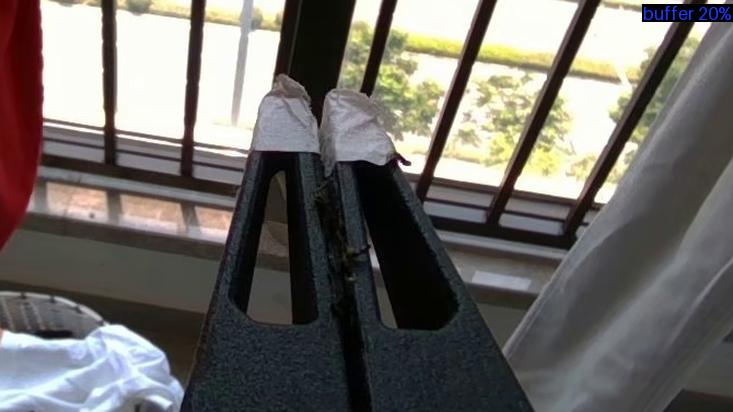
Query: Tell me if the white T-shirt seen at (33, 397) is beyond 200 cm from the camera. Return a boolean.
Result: False
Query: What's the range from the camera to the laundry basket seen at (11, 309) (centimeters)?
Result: About 85.4 cm.
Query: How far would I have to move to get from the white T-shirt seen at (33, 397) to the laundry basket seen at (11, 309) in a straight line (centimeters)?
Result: About 14.8 cm.
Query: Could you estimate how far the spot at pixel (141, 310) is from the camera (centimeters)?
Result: About 124.2 cm.
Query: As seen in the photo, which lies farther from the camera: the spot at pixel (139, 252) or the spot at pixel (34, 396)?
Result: The spot at pixel (139, 252).
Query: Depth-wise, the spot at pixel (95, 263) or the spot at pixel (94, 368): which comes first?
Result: The spot at pixel (94, 368).
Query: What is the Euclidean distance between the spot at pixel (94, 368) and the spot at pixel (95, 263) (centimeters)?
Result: About 45.1 cm.
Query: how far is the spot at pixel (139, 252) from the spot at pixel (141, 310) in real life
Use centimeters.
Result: About 12.9 cm.
